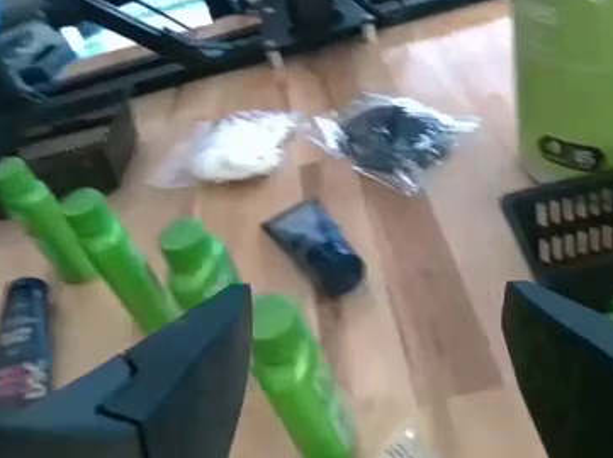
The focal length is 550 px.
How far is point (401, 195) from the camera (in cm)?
38.7
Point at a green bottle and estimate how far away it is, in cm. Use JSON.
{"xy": [292, 370], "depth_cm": 20.4}
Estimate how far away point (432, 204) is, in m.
0.37
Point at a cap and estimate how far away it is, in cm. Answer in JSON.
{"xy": [281, 331], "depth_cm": 19.6}
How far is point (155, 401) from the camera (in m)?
0.06
